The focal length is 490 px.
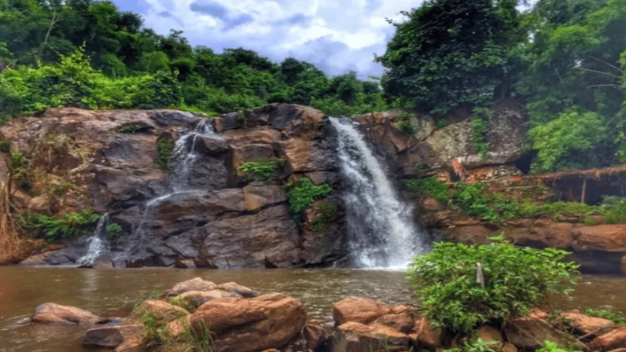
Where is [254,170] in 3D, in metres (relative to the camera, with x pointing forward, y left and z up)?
(17.64, 2.11, 0.18)

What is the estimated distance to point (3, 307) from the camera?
8319 mm

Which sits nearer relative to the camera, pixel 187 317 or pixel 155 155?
pixel 187 317

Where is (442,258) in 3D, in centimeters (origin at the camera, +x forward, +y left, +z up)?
(564, -149, -96)

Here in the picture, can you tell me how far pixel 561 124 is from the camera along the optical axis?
17.0 meters

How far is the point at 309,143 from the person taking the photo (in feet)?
61.1

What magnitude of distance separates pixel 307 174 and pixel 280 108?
152 inches

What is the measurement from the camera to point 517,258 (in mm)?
5312

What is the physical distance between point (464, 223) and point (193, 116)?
39.4ft

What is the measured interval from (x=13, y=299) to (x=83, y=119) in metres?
11.7

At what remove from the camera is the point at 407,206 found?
18.0 m

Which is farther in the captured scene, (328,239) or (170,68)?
(170,68)

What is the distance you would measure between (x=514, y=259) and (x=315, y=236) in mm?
11128

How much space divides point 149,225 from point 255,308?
1198 cm

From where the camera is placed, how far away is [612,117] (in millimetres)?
17080

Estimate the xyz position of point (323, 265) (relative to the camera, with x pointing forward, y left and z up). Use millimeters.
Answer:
(15649, -339, -2877)

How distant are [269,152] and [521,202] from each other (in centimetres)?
898

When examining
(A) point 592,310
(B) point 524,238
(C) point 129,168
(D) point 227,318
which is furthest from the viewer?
(C) point 129,168

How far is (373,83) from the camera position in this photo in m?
37.1

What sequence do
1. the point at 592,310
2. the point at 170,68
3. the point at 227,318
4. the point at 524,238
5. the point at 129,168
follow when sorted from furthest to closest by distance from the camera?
the point at 170,68 → the point at 129,168 → the point at 524,238 → the point at 592,310 → the point at 227,318

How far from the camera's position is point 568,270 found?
19.0 ft

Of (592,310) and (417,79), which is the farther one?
(417,79)

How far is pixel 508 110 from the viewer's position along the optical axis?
19466mm
